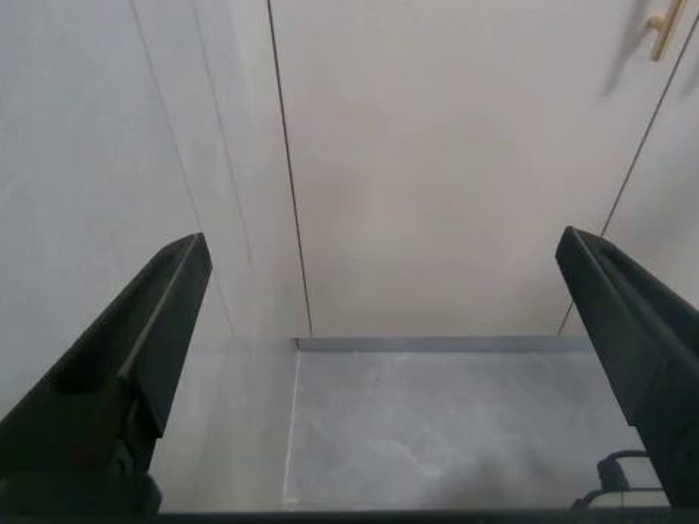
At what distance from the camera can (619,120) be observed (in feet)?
1.628

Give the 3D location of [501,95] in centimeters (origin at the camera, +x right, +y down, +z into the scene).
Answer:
(15.2, -16.6, 47.4)

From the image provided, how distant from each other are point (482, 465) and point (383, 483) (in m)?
0.157

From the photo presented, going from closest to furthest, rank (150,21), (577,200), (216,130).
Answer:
(150,21), (216,130), (577,200)

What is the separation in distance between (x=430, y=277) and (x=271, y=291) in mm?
230

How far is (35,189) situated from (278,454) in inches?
22.51

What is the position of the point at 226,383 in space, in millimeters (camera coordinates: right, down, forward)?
(-104, 103, 399)

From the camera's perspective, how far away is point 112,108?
201mm

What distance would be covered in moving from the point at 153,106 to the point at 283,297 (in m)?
0.430

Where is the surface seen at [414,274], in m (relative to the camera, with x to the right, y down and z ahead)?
(0.090, 0.018, 0.662)

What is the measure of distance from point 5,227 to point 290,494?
2.138ft

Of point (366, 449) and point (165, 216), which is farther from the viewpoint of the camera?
point (366, 449)

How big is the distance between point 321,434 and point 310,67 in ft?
1.831

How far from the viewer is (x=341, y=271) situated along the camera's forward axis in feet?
2.149

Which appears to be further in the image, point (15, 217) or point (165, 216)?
point (165, 216)

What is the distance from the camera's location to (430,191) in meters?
0.558

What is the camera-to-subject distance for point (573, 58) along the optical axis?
0.447 metres

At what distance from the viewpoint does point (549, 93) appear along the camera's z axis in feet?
1.550

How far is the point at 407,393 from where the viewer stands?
2.681ft

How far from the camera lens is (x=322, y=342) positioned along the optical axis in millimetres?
844

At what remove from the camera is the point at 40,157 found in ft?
0.515

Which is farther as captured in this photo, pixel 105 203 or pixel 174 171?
pixel 174 171

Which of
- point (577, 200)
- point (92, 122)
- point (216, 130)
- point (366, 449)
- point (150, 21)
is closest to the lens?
point (92, 122)
